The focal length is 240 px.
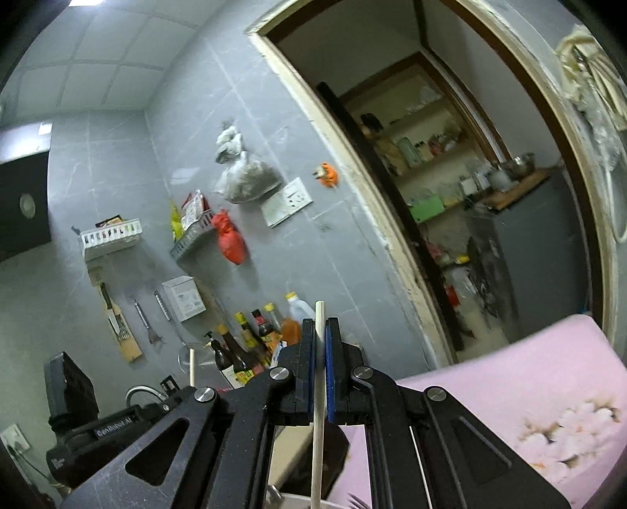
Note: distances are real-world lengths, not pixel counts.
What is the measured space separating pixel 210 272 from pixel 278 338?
16.48 inches

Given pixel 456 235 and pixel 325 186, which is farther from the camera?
pixel 456 235

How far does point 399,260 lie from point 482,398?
0.429 metres

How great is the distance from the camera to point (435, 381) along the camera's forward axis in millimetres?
356

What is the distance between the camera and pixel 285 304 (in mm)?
830

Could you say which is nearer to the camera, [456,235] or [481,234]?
[481,234]

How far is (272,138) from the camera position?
674 mm

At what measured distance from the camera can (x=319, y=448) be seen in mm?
91

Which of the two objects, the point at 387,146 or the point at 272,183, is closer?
the point at 272,183

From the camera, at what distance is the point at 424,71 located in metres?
1.294

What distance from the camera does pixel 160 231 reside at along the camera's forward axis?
880 mm

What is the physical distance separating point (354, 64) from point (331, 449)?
2.305 m

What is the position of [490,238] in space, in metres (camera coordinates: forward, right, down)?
(0.858, 0.779, -0.113)

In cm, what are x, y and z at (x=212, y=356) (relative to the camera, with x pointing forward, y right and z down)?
(81.9, -39.6, 35.4)

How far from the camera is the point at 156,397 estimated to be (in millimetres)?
592

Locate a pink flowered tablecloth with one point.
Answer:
(528, 384)

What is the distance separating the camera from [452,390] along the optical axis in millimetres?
321

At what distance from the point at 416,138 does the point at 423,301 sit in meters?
1.554
